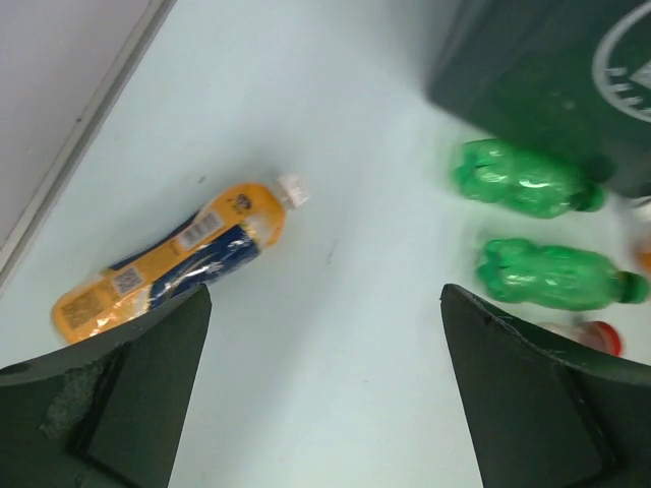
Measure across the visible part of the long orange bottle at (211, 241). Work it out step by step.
True span ≈ 21.0 cm
Edges: (63, 338), (300, 185)
Span in the image = √((300 − 63)² + (338 − 185)²) = 282 px
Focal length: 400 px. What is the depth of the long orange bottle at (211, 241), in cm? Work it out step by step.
Depth = focal length × true span ÷ span in the image = 400 × 21.0 ÷ 282 = 29.8 cm
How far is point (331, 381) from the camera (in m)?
0.36
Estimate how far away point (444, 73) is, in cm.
36.3
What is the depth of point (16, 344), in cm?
33.3
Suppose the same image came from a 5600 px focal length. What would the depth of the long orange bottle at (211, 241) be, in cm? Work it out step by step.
Depth = focal length × true span ÷ span in the image = 5600 × 21.0 ÷ 282 = 417.0 cm
